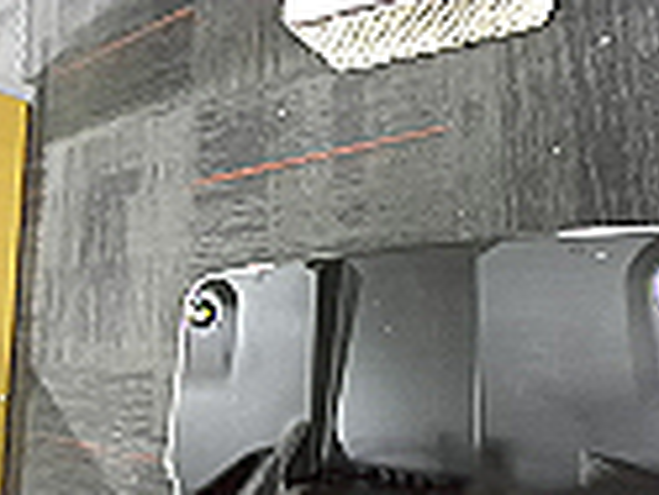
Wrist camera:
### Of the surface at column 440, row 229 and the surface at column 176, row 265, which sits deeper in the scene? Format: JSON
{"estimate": "surface at column 176, row 265"}

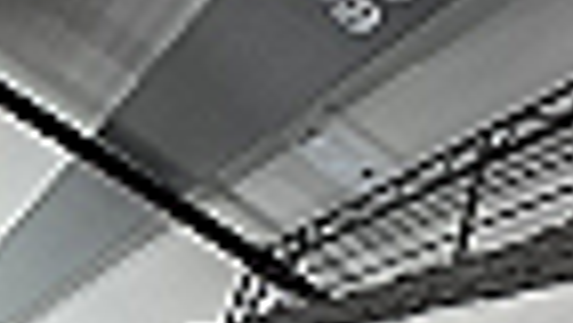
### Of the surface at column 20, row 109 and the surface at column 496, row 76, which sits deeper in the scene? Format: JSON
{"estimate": "surface at column 20, row 109"}

